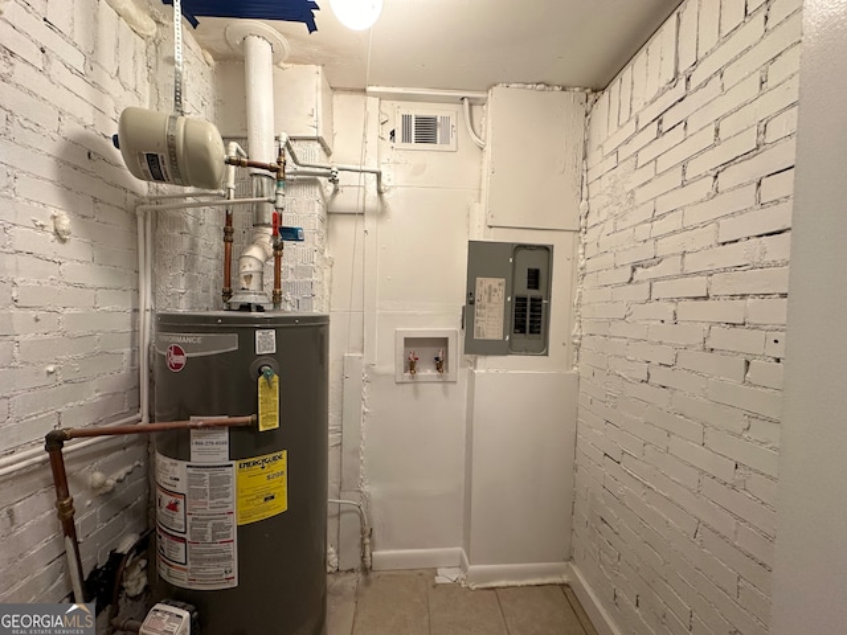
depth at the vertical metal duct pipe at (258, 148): 1.48m
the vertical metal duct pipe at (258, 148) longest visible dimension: 0.97m
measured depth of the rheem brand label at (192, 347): 1.11m
